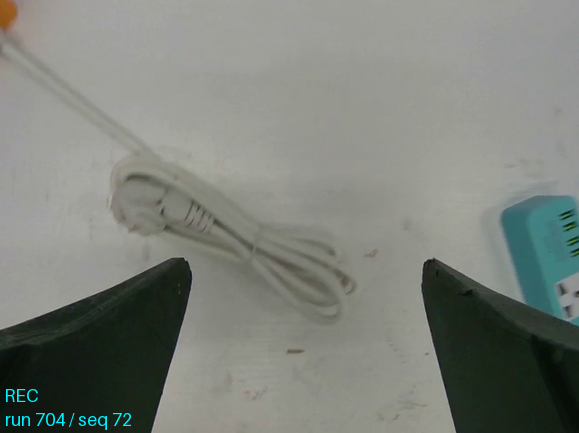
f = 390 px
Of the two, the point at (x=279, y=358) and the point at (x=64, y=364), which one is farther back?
the point at (x=279, y=358)

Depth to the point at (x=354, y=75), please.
11.6 inches

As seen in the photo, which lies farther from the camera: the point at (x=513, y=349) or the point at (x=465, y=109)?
the point at (x=465, y=109)

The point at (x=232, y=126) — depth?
11.1 inches

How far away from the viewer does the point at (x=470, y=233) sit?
12.2 inches

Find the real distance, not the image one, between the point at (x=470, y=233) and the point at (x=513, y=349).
10.1 inches

